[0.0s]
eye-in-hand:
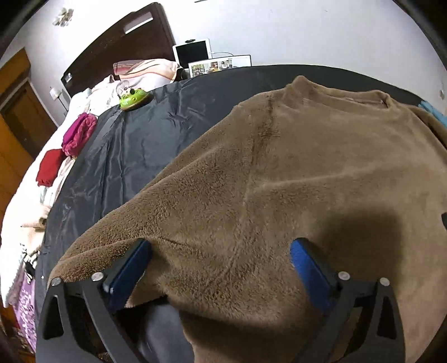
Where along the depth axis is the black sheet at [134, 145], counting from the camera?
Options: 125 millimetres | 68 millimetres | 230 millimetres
230 millimetres
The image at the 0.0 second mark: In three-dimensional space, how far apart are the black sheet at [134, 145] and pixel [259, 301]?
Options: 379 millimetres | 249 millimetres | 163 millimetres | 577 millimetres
249 millimetres
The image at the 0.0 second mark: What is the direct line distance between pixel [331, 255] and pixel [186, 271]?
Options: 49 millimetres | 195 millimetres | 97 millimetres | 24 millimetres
97 millimetres
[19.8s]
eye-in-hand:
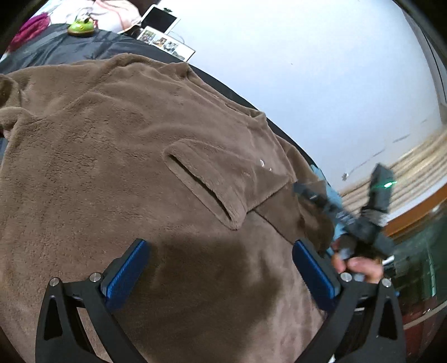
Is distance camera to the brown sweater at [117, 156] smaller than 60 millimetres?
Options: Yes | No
No
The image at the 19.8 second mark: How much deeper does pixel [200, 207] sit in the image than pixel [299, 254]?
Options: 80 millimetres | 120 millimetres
80 millimetres
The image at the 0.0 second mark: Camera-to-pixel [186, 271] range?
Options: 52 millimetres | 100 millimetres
100 millimetres
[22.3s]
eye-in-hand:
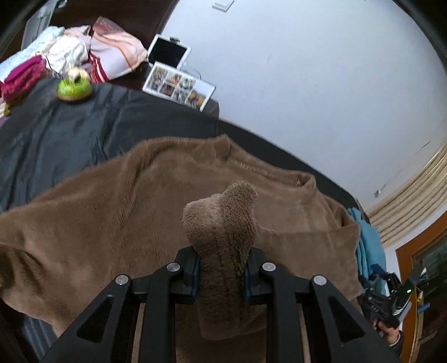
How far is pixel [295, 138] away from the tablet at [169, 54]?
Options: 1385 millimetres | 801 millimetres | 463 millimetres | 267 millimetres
801 millimetres
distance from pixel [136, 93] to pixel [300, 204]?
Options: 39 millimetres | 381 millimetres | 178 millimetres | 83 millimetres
381 millimetres
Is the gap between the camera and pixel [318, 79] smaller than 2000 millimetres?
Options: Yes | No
Yes
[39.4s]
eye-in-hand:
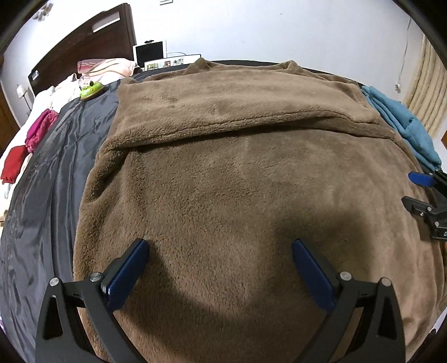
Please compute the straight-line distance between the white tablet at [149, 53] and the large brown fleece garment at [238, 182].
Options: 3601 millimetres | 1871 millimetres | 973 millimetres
973 millimetres
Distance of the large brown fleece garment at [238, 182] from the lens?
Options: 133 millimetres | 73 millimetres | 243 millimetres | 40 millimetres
133 millimetres
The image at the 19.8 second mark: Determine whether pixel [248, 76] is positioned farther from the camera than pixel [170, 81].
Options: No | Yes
Yes
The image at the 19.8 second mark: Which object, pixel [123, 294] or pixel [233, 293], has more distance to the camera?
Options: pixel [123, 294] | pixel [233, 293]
pixel [233, 293]
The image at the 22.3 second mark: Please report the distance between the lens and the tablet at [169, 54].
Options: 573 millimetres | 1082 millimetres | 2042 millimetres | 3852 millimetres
573 millimetres
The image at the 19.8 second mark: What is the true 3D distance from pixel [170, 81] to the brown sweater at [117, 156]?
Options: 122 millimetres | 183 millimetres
183 millimetres
